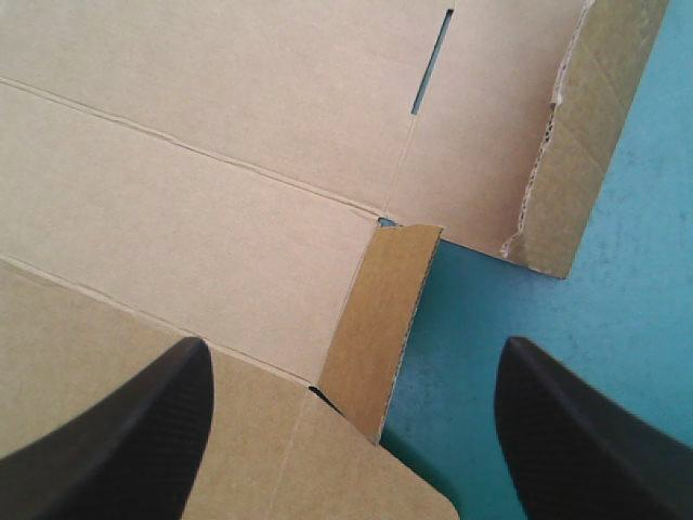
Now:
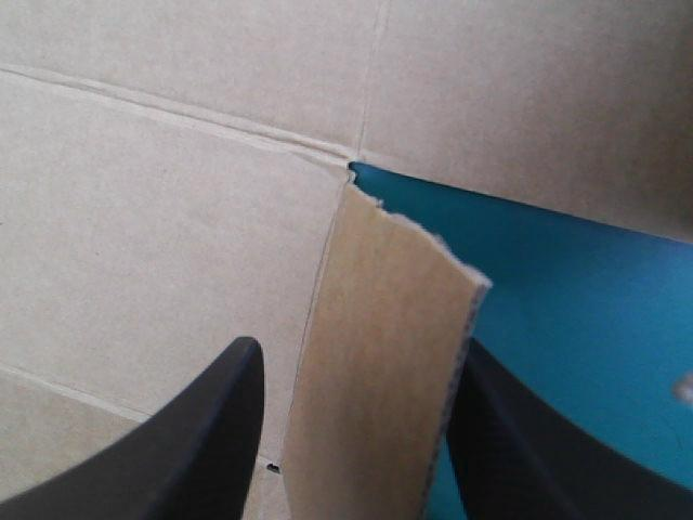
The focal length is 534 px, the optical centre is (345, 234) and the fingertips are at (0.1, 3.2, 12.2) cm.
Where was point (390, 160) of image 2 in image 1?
[400, 218]
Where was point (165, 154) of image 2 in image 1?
[280, 204]
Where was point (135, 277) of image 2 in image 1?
[249, 268]
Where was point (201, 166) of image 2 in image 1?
[299, 212]
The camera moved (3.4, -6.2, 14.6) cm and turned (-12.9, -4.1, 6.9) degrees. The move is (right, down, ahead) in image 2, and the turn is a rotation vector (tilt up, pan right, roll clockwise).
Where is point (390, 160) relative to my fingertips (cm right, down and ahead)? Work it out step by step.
In image 1: (400, 218)
Lens distortion: small
With the camera's turn undone = (400, 218) rotated by (12.9, 4.1, -6.9) degrees = (432, 85)
Shift in y = 85 - 160 = -75 px
Pixels from centre = 85 - 234 = -149 px
Depth = (focal length · move down - pixels from centre · move ahead) / shift = (534 · (-6.2) - (-149) · 14.6) / (-75) = (-3310.8 - (-2175.4)) / (-75) = -1135.4 / (-75) = 15.1 cm
Right of the camera = (x - centre x) · depth / focal length = (390 - 345) · 15.1 / 534 = 1.3 cm
Down from the camera = (y - centre y) · depth / focal length = (160 - 234) · 15.1 / 534 = -2.1 cm
Offset = (right, down, depth) - fingertips = (1.3, -2.1, 15.1) - (0.1, 3.2, 12.2) = (1.2, -5.3, 2.9) cm
Between the fingers? no
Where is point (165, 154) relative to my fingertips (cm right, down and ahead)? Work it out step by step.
In image 1: (280, 204)
Lens distortion: small
With the camera's turn undone = (280, 204) rotated by (12.9, 4.1, -6.9) degrees = (306, 87)
Shift in x = 306 - 165 = 141 px
Pixels from centre = 306 - 345 = -39 px
Depth = (focal length · move right - pixels from centre · move ahead) / shift = (534 · 3.4 - (-39) · 14.6) / 141 = (1815.6 - (-569.4)) / 141 = 2385 / 141 = 16.9 cm
Right of the camera = (x - centre x) · depth / focal length = (165 - 345) · 16.9 / 534 = -5.7 cm
Down from the camera = (y - centre y) · depth / focal length = (154 - 234) · 16.9 / 534 = -2.5 cm
Offset = (right, down, depth) - fingertips = (-5.7, -2.5, 16.9) - (0.1, 3.2, 12.2) = (-5.8, -5.7, 4.7) cm
Between the fingers? no
